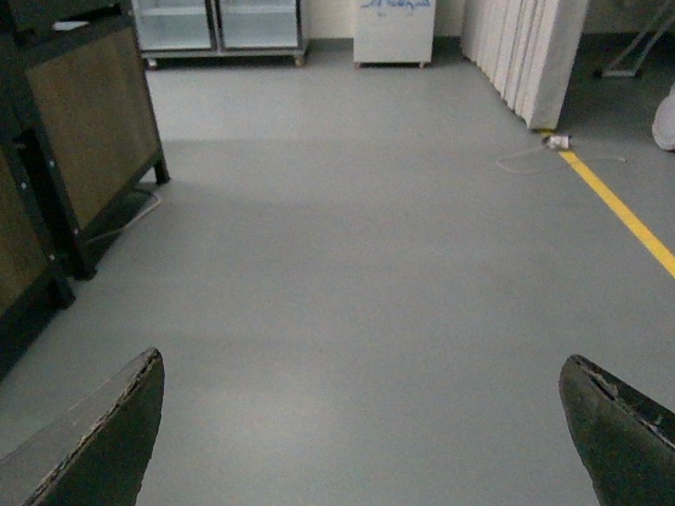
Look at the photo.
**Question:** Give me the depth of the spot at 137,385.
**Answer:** I'd estimate 8.3 cm.

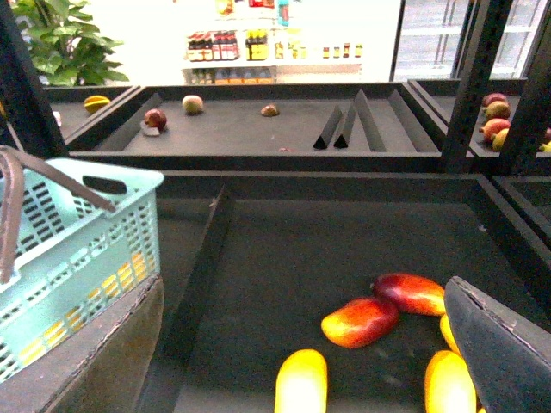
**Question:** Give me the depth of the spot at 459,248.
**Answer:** I'd estimate 70.1 cm.

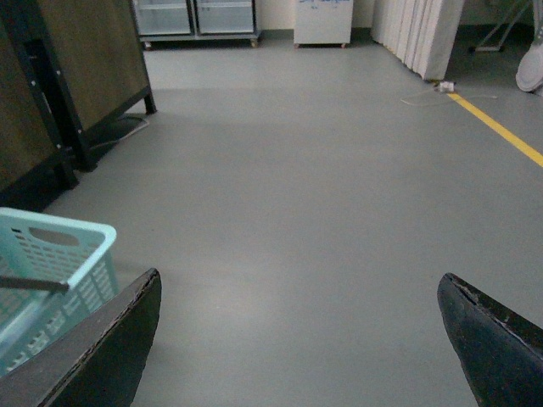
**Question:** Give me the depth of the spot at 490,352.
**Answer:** I'd estimate 7.9 cm.

